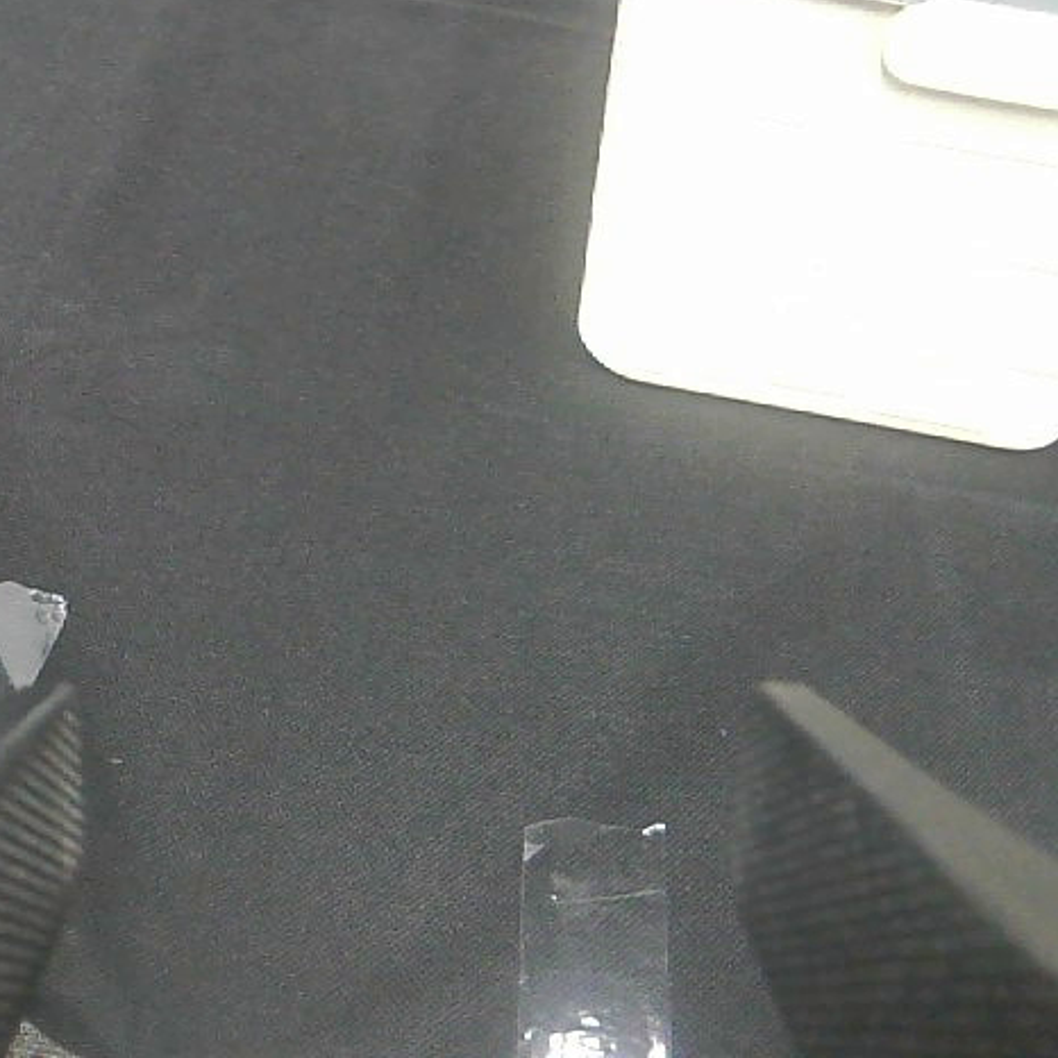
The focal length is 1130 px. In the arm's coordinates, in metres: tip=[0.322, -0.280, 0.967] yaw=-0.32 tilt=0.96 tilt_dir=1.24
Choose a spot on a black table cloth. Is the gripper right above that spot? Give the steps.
Black table cloth: at (321, 378)
Where the gripper would land: below the image
Error right in the image ≈ -0.023 m
Error up in the image ≈ 0.257 m
Image right, in the arm's axes = (cos(yaw), sin(yaw)) = (cos(-0.32), sin(-0.32)) = (0.949, -0.315)
Image up, in the arm's axes = (-sin(yaw), cos(yaw)) = (0.315, 0.949)
Move = error right × image right + error up × image up = -0.023 × (0.949, -0.315) + 0.257 × (0.315, 0.949) = (0.059, 0.251) m
Goal = tip + move = (0.322, -0.280) + (0.059, 0.251) = (0.381, -0.029) m
Distance to move = √(0.059² + 0.251²) = 0.258 m
Lined up (within 0.02 m)? 0.258 ≥ 0.02, so no
